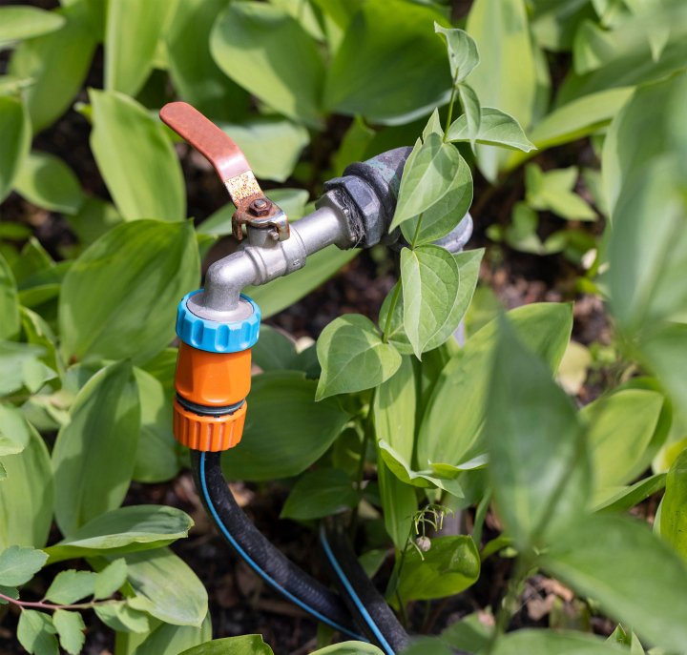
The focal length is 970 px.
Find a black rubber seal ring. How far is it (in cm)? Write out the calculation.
Location: (209, 408)
Opposite edges: (178, 402), (239, 408)
Size in pixels = √((239 − 178)² + (408 − 402)²) = 61 px
Real size ≈ 3.1 cm
Distance = focal length × real size ÷ size in pixels = 970 × 3.1 ÷ 61 = 49.3 cm
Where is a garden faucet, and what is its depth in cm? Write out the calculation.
Location: (263, 262)
Opposite edges: (175, 434), (398, 148)
Size in pixels = √((398 − 175)² + (434 − 148)²) = 363 px
Real size ≈ 18.5 cm
Distance = focal length × real size ÷ size in pixels = 970 × 18.5 ÷ 363 = 49.4 cm
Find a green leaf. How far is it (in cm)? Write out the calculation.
Location: (530, 446)
Opposite edges: (504, 320), (540, 542)
Size in pixels = √((540 − 504)² + (542 − 320)²) = 225 px
Real size ≈ 8.4 cm
Distance = focal length × real size ÷ size in pixels = 970 × 8.4 ÷ 225 = 36.2 cm
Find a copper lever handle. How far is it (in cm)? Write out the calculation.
Location: (227, 170)
Opposite edges: (175, 102), (282, 240)
Size in pixels = √((282 − 175)² + (240 − 102)²) = 175 px
Real size ≈ 8.9 cm
Distance = focal length × real size ÷ size in pixels = 970 × 8.9 ÷ 175 = 49.3 cm
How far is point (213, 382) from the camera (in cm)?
48.8
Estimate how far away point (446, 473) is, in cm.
55.6
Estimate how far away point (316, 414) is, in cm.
59.6
